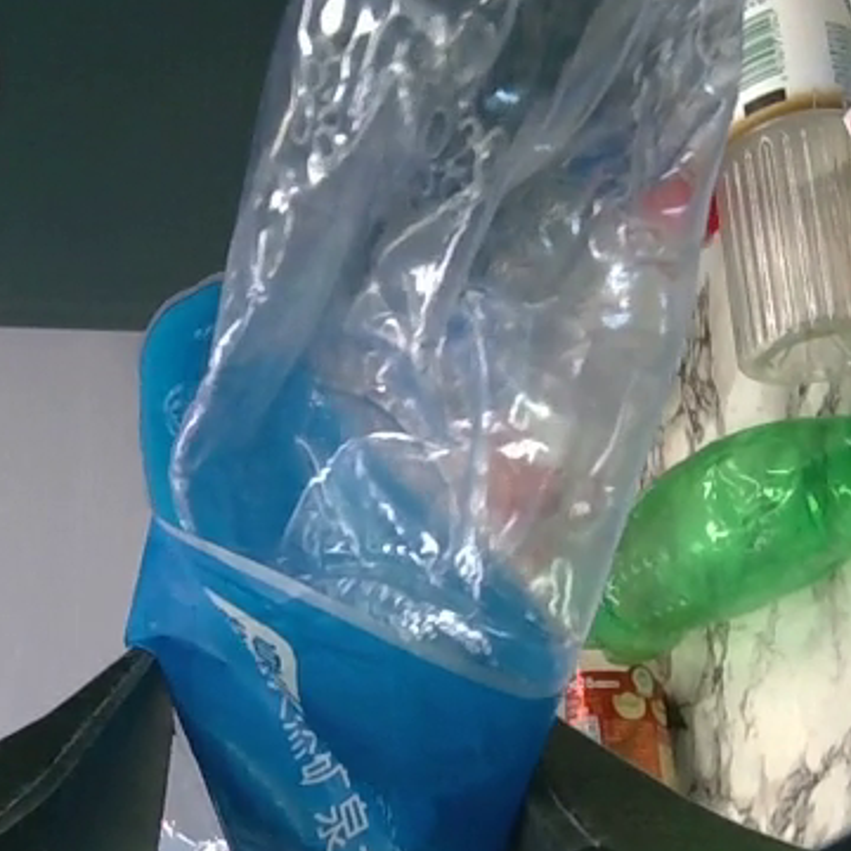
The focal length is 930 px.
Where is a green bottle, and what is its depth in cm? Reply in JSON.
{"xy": [762, 514], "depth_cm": 30.3}
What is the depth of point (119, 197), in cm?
41.2
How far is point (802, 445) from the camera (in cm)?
29.9
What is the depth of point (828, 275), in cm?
28.9
